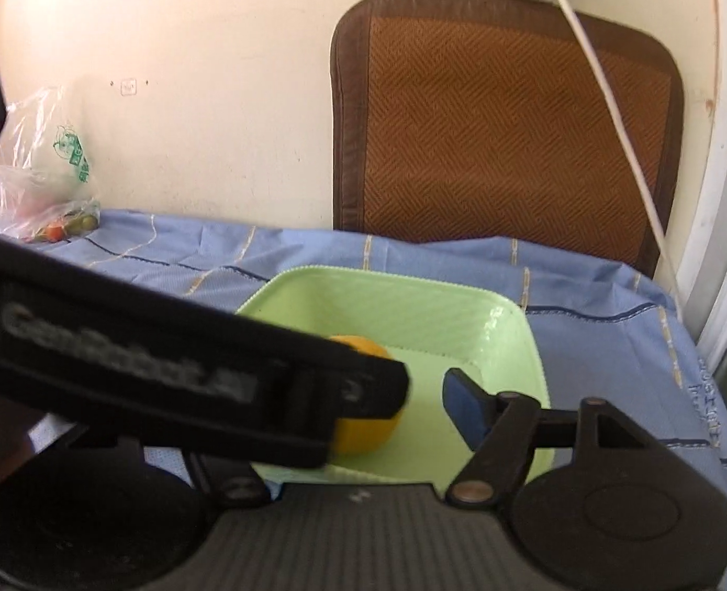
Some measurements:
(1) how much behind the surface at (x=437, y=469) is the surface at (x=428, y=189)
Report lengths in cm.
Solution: 19.0 centimetres
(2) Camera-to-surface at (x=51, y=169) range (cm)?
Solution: 43.8 centimetres
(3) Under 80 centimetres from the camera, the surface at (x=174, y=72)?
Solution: Yes
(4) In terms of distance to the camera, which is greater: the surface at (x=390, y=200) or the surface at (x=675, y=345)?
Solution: The surface at (x=390, y=200)
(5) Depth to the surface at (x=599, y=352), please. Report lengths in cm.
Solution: 28.6 centimetres
